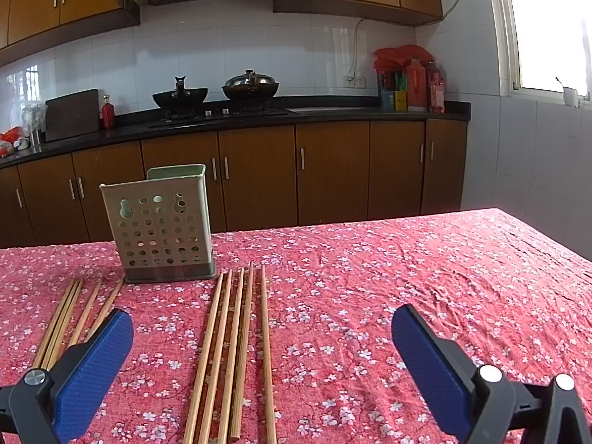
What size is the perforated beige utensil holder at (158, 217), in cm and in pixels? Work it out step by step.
Physical size ≈ 15.4 cm
Edge pixels: (151, 168), (162, 281)
Size in pixels = sqrt((162 - 151)^2 + (281 - 168)^2) = 114 px
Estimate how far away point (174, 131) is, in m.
1.40
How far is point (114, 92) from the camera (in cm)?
175.7
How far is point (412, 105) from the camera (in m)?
1.77
